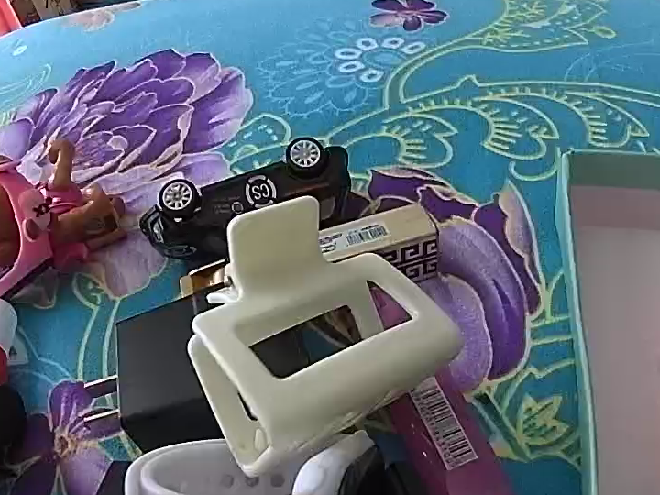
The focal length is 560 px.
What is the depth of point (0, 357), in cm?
17.2
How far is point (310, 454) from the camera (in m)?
0.10
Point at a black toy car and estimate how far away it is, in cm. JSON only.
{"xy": [191, 219], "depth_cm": 17.7}
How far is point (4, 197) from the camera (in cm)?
20.6
